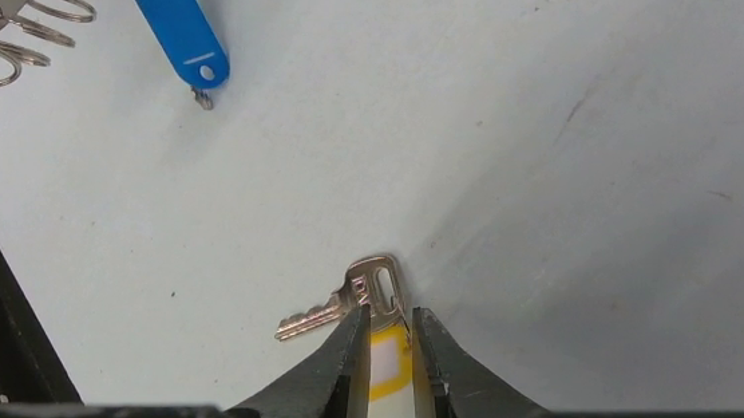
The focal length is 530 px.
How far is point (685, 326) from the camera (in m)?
0.139
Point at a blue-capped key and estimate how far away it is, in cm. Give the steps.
Location: (166, 2)
Edge pixels: (160, 45), (207, 18)
Span in pixels = sqrt((207 - 160)**2 + (45 - 18)**2) = 54 px
True span ~ 2.1 cm
Depth = focal length * true span / span in pixels = 530 * 2.1 / 54 = 20.6 cm
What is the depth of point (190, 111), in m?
0.218
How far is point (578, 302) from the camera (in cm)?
15.1
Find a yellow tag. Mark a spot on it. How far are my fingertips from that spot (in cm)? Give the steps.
Where the fingertips would meet: pixel (389, 320), depth ~ 14.9 cm
Yellow tag: pixel (390, 344), depth ~ 17.3 cm
Forward = object depth - fingertip depth = 17.3 - 14.9 = 2.4 cm
Right of the fingertips ~ 0.0 cm
Down from the fingertips ~ 1.1 cm
Distance = sqrt(forward**2 + right**2 + down**2) = sqrt(2.4**2 + 0.0**2 + 1.1**2) = 2.6 cm
